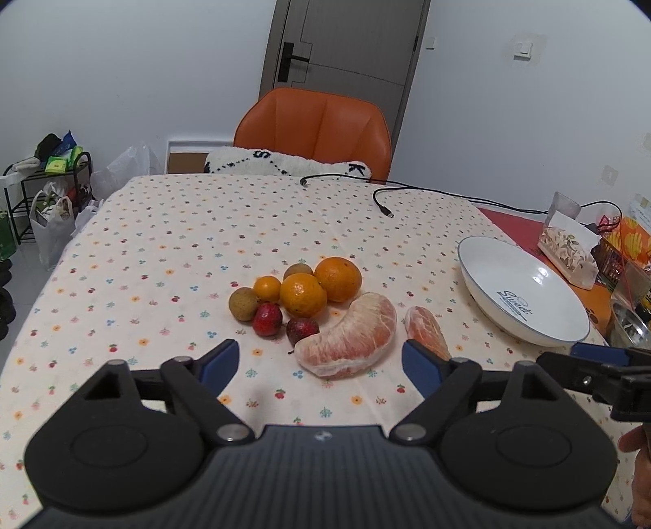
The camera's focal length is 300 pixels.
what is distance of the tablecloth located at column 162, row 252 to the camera 11.2 inches.
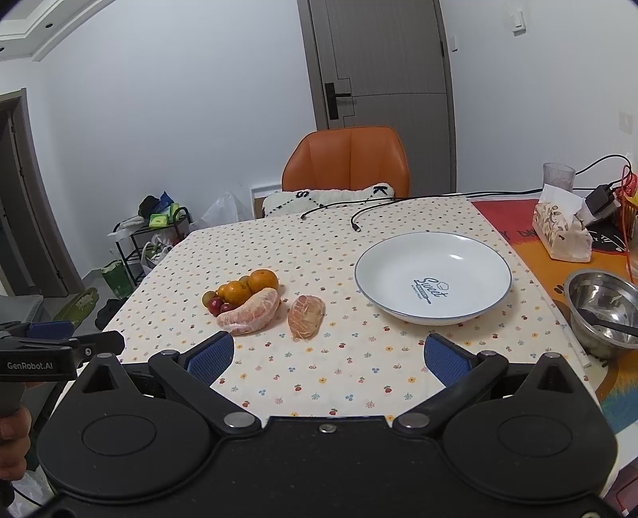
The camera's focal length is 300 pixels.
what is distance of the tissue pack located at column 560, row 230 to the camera 14.6 inches.
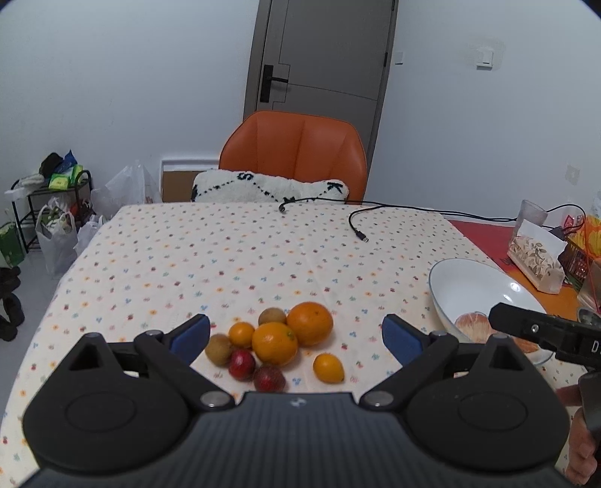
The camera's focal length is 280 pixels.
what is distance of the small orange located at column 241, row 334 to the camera 8.9 inches.
